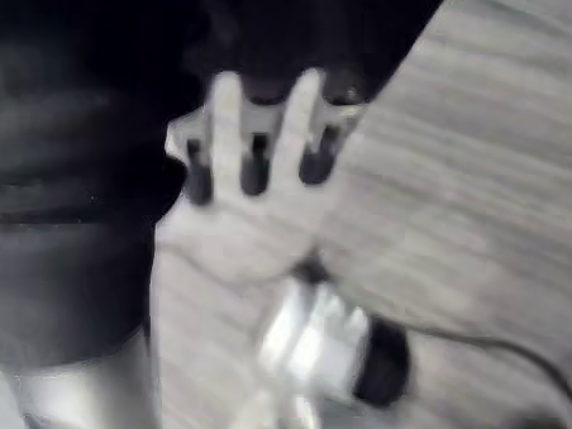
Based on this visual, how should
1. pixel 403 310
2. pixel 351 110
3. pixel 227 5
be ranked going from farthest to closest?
pixel 403 310
pixel 351 110
pixel 227 5

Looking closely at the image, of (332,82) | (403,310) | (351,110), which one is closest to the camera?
(332,82)

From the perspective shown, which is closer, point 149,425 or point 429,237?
point 149,425

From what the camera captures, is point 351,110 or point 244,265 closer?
point 351,110

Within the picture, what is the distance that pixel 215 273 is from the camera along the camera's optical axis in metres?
0.597

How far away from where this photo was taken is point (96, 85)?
47 mm

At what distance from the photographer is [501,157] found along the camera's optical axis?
1.854 ft

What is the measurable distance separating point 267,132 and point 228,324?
47.7 centimetres

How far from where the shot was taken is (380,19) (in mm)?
92

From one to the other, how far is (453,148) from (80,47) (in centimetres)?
59.7

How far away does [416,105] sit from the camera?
23.96 inches

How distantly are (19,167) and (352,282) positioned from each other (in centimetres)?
53.8

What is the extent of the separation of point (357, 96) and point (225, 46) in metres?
0.054

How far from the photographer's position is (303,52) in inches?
3.52

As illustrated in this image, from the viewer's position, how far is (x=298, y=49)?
0.290ft

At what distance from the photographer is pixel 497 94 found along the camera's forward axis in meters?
0.588

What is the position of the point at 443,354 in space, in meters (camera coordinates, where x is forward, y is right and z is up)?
(0.508, 0.201, -0.182)

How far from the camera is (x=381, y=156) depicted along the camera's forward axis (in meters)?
0.601

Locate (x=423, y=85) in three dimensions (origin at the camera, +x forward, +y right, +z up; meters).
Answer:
(0.614, 0.198, 0.187)

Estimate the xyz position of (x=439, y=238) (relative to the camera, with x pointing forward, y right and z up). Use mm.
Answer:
(552, 207, -35)

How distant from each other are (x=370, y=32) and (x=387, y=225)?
19.68 inches

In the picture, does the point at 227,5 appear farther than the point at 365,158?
No

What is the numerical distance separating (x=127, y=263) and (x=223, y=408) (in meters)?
0.555
